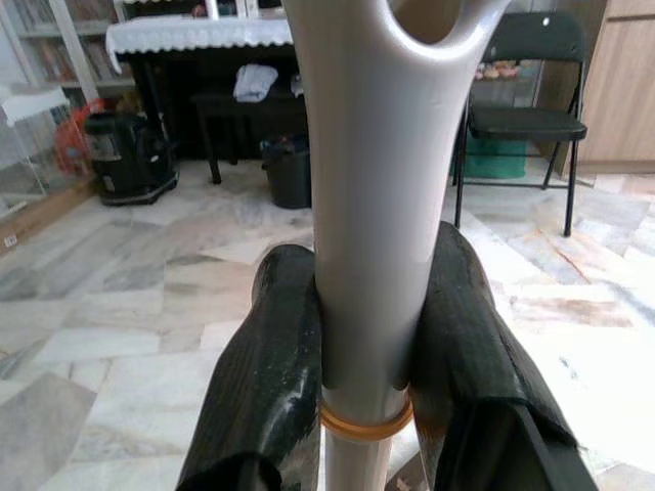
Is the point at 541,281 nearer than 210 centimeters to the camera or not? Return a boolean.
true

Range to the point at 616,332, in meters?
roughly 1.087 meters

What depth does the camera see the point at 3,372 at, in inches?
roughly 42.1 inches

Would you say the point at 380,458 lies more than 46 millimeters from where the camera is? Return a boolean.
true

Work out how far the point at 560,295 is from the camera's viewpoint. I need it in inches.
roughly 48.0 inches

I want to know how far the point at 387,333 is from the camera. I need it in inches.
roughly 2.8 inches

